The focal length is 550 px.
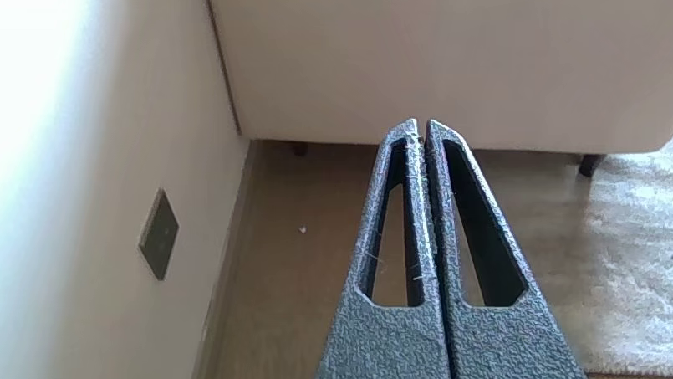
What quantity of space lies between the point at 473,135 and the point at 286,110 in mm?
358

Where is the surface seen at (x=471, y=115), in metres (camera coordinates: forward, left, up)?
(0.993, -0.248, 0.136)

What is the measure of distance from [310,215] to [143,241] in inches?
21.03

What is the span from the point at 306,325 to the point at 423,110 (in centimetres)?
44.7

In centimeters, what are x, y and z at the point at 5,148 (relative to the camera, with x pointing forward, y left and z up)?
(40.5, 23.6, 3.0)

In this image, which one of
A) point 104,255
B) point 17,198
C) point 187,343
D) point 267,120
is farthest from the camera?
point 267,120

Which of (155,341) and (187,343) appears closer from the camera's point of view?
(155,341)

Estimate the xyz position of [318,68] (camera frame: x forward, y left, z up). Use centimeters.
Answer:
(93.1, 3.0, 20.7)

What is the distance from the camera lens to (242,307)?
1037 millimetres

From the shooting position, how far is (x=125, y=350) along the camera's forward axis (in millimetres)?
633

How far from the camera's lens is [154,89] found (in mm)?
660

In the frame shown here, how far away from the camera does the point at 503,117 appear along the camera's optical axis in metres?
0.991

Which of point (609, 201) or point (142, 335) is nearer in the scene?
point (142, 335)

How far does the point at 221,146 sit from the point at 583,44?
2.067ft

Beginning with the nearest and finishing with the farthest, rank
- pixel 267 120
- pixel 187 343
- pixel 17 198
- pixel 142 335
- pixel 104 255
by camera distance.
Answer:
pixel 17 198 < pixel 104 255 < pixel 142 335 < pixel 187 343 < pixel 267 120

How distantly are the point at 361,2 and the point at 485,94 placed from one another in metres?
0.284

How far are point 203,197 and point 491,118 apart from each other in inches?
20.76

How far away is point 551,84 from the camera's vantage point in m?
0.922

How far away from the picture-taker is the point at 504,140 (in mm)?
1040

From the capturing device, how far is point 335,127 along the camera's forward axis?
3.416ft

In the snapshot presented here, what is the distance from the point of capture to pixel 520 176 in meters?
1.201

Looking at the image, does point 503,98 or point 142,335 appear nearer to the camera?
point 142,335

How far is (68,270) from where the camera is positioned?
501mm
